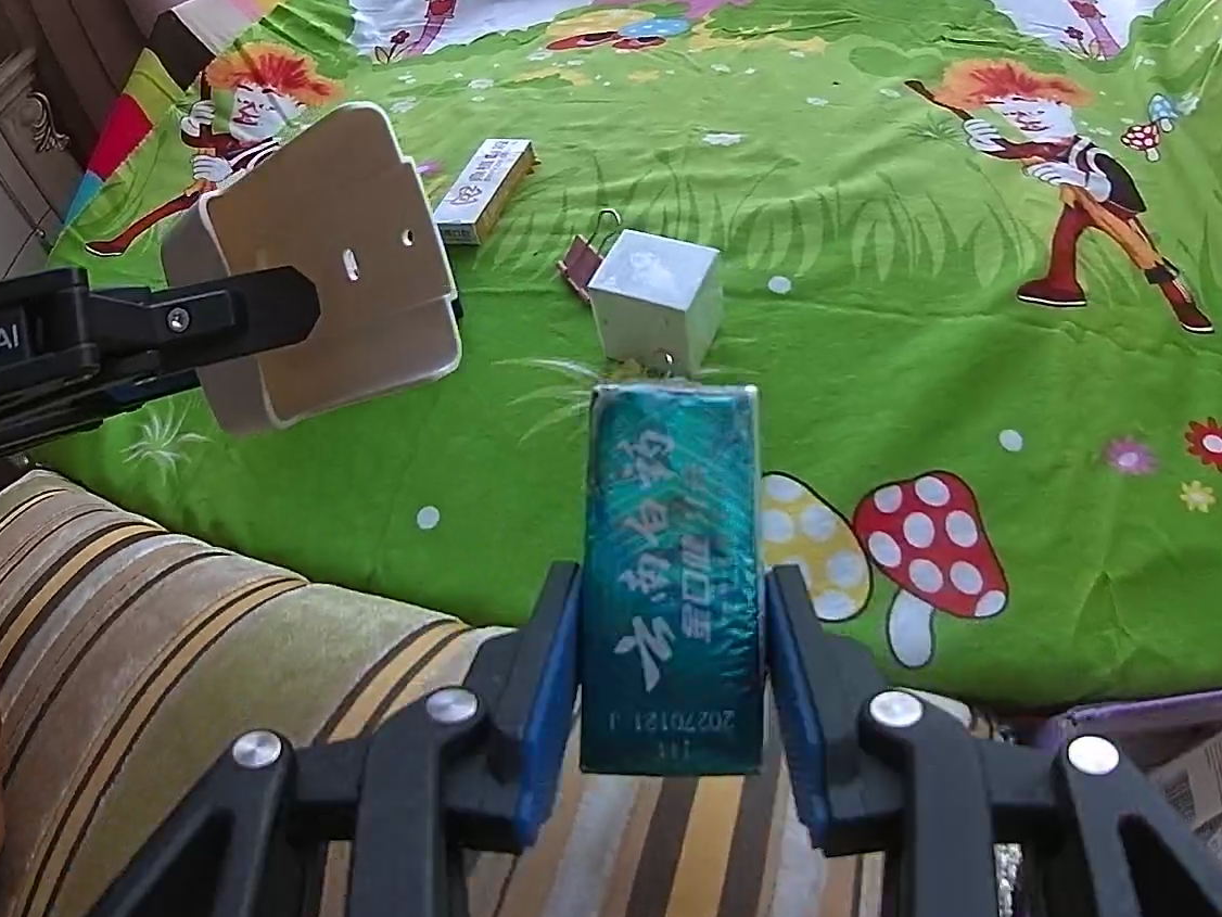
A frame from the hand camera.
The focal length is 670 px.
<question>If the left half of the photo were blacked out, could you still see the part of the striped cushion at 234,654?</question>
<answer>No</answer>
<question>Is the horizontal gap from the striped cushion at 234,654 to the right edge bigger than half the image width?</question>
<answer>Yes</answer>
